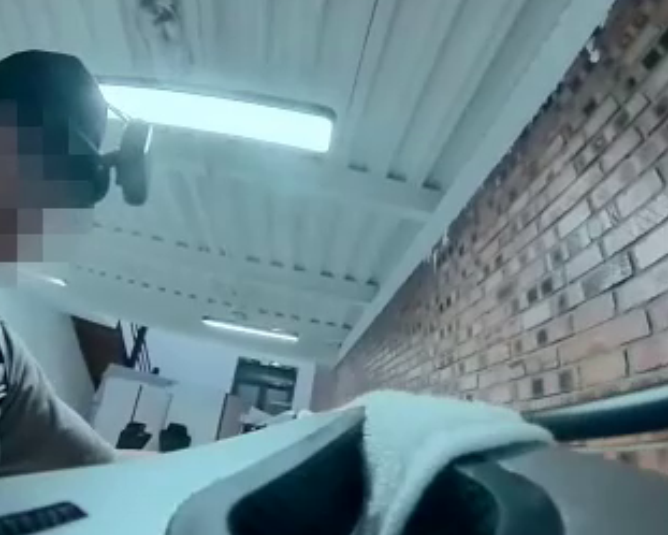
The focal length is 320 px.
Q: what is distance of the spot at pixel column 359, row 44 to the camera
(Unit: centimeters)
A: 121.9
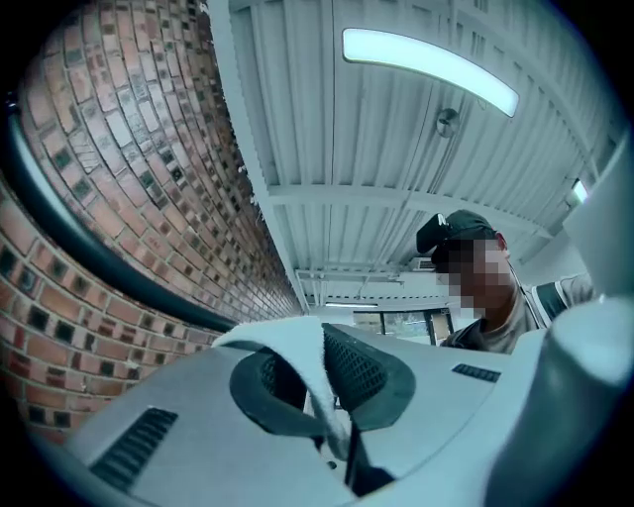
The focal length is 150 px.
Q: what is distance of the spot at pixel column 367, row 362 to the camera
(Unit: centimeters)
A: 6.2
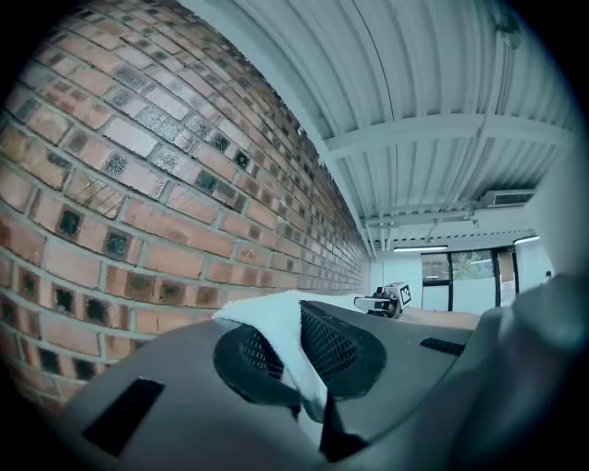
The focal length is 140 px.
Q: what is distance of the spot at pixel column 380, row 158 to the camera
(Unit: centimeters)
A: 124.8
